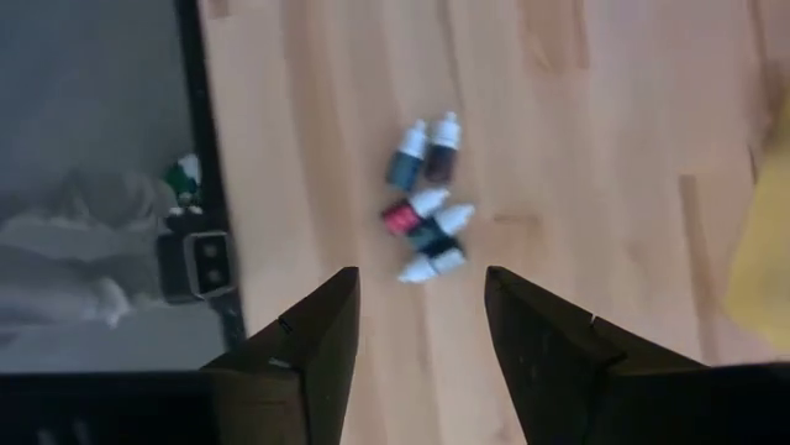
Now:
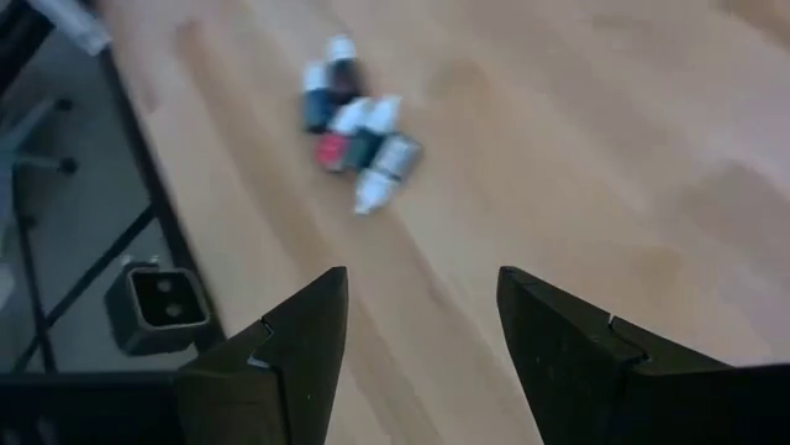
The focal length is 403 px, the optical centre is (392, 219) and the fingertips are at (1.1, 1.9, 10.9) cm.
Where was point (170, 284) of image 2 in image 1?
[216, 250]
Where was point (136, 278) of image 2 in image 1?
[195, 244]
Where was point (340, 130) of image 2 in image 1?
[415, 208]
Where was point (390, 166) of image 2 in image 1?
[438, 264]
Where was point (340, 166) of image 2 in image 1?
[400, 234]
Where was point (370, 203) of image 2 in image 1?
[411, 277]
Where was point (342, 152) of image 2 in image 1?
[408, 229]
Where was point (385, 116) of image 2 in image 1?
[457, 224]
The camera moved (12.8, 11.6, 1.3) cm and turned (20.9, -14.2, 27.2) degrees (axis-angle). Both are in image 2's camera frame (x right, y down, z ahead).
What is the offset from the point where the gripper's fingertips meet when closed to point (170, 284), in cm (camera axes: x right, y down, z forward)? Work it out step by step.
Same point in image 1: (216, 250)
Lens distortion: small
Without the rotation = (216, 250) rotated by (-20.9, 14.2, -27.2) degrees = (379, 459)
Parallax in x = 379 - 170 = 209 px
Pixels from centre = 379 - 392 = -13 px
Depth = (focal length * move right - pixels from centre * move ahead) / parallax = (403 * 12.8 - (-13) * 1.3) / 209 = (5158.4 - (-16.9)) / 209 = 5175.3 / 209 = 24.8 cm
Right of the camera: about -13.8 cm
Down from the camera: about 4.1 cm
From the fingertips = (right, down, depth) - fingertips = (-13.8, 4.1, 24.8) - (1.1, 1.9, 10.9) = (-14.9, 2.2, 13.9) cm
Between the fingers? no
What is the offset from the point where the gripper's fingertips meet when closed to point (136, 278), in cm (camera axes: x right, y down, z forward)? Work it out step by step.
Same point in image 1: (195, 244)
Lens distortion: small
Without the rotation = (195, 244) rotated by (-20.9, 14.2, -27.2) degrees = (357, 461)
Parallax in x = 357 - 136 = 221 px
Pixels from centre = 357 - 392 = -35 px
Depth = (focal length * move right - pixels from centre * move ahead) / parallax = (403 * 12.8 - (-35) * 1.3) / 221 = (5158.4 - (-45.5)) / 221 = 5203.9 / 221 = 23.5 cm
Right of the camera: about -15.1 cm
Down from the camera: about 3.5 cm
From the fingertips = (right, down, depth) - fingertips = (-15.1, 3.5, 23.5) - (1.1, 1.9, 10.9) = (-16.2, 1.6, 12.6) cm
Between the fingers? no
